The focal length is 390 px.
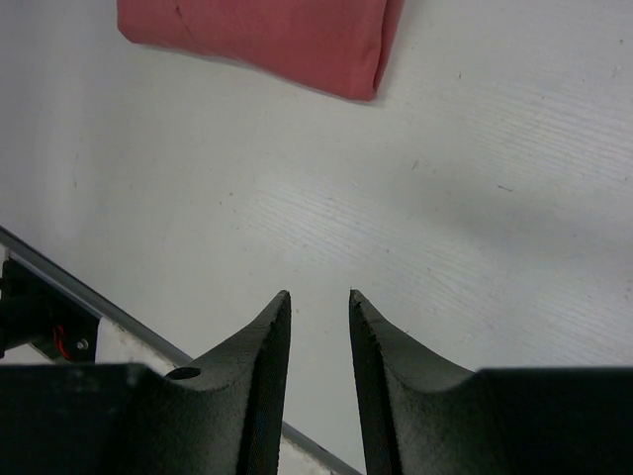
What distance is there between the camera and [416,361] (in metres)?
0.082

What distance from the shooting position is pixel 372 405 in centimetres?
8.4

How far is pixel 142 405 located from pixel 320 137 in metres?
0.294

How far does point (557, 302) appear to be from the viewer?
0.842 feet

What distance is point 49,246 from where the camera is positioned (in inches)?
19.64

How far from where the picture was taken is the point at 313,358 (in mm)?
348

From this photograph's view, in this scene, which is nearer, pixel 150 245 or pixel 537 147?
pixel 537 147

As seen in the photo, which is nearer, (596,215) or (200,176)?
(596,215)

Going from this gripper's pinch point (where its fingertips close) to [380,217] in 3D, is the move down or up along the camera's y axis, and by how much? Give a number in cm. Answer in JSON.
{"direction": "up", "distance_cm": 3.8}

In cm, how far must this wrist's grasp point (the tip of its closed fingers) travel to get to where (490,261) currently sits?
16.9

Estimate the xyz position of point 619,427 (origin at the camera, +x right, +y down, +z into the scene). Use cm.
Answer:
(2.4, 1.5, 3.1)

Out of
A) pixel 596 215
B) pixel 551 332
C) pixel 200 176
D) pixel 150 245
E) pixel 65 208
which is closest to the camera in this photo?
pixel 596 215

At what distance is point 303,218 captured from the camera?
0.330 meters

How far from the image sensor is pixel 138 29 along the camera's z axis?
0.339m

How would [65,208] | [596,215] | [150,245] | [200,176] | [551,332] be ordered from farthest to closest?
[65,208] → [150,245] → [200,176] → [551,332] → [596,215]

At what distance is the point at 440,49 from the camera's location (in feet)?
0.863

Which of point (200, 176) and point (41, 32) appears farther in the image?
point (41, 32)

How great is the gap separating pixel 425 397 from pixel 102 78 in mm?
483

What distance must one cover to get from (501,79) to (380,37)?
0.085 metres

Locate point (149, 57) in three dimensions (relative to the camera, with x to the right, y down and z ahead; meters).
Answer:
(-0.171, -0.182, 0.376)

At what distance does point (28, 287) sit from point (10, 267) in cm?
4.9

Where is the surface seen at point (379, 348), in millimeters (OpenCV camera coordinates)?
(13, 24, 90)

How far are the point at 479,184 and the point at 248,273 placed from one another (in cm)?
21.4

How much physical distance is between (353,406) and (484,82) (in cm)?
27.4

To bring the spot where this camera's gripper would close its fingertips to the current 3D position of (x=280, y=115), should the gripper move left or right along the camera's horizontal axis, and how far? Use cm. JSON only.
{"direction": "left", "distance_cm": 3.5}

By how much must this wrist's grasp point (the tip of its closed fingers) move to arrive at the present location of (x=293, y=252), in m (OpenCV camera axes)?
(-0.026, -0.010, 0.190)

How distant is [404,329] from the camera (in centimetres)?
30.7
